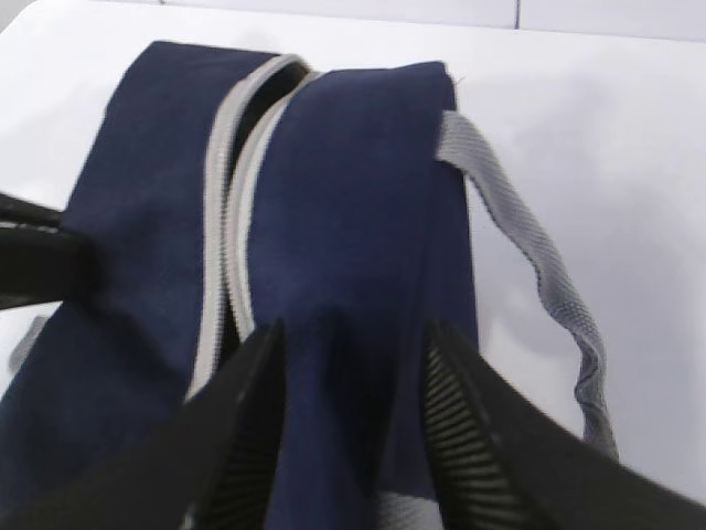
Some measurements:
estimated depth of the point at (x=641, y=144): 41.3 cm
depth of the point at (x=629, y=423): 32.2 cm
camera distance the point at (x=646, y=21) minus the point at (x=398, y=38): -8.5 cm
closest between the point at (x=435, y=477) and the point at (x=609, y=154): the point at (x=435, y=477)
